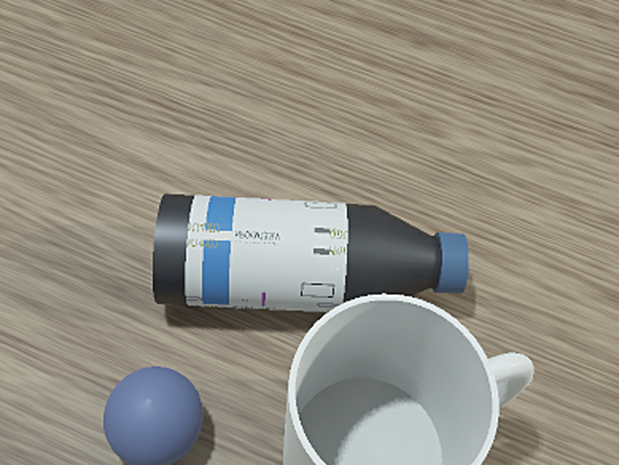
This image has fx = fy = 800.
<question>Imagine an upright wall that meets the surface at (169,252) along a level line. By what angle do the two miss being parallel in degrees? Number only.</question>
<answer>59</answer>
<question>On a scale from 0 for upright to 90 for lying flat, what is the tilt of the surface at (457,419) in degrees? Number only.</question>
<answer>1</answer>
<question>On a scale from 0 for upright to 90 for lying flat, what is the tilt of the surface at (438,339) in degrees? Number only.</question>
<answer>1</answer>
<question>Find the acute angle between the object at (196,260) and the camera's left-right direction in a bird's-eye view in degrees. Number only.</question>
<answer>2</answer>
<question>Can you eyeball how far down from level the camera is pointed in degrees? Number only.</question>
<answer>61</answer>
